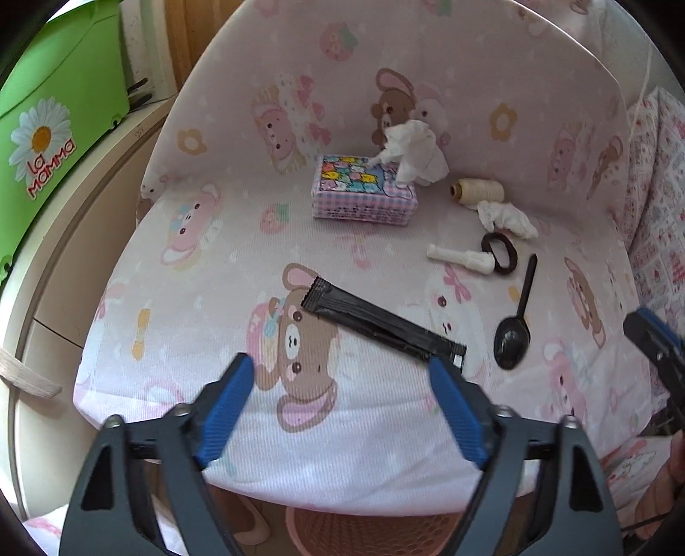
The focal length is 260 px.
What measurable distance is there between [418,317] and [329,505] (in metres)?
0.120

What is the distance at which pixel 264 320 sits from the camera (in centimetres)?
14.7

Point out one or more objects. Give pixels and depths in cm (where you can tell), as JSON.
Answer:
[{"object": "black plastic spoon", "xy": [513, 329], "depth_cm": 14.8}, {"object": "crumpled white tissue", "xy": [505, 216], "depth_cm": 19.2}, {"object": "pink basket", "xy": [372, 530]}, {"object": "dark hair tie", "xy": [499, 252]}, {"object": "pink cartoon-print chair seat", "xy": [205, 264], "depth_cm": 16.3}, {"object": "long black wrapper", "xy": [381, 324], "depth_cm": 14.6}]

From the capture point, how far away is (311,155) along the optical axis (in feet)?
0.689

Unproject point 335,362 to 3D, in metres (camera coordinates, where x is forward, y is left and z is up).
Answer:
(0.138, 0.003, -0.042)

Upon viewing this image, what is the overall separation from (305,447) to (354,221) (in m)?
0.153

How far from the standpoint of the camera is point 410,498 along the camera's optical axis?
101 millimetres

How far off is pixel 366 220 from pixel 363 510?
0.186m

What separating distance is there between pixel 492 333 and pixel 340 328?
0.332 ft

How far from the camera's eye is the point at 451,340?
0.146 meters

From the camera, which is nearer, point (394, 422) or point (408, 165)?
point (394, 422)

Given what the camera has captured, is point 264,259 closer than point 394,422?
No

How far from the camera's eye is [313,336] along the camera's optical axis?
0.475 ft

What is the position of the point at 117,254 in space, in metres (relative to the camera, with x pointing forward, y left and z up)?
(0.287, 0.333, 0.047)

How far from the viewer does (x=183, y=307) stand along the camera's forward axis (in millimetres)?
146

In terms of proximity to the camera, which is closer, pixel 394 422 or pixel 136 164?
pixel 394 422

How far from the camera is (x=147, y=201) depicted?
204 mm

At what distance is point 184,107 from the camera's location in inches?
5.78
